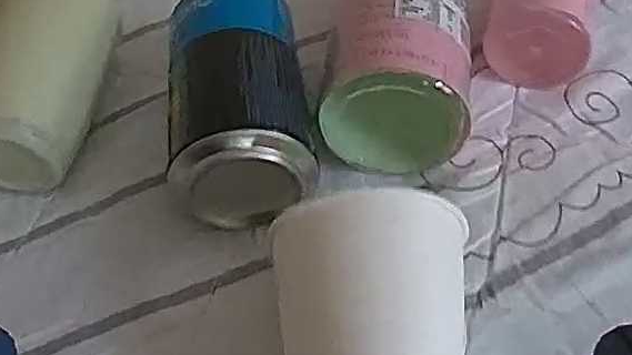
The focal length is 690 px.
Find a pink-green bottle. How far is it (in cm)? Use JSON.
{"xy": [403, 54], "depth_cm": 27.6}
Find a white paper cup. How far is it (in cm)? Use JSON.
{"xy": [375, 337], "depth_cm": 19.8}
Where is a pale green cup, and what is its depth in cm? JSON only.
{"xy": [37, 82], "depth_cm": 31.9}
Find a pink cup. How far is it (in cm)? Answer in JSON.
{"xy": [539, 21], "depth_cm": 30.5}
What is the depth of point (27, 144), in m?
0.31
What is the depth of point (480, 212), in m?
0.29
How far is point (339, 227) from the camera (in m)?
0.22
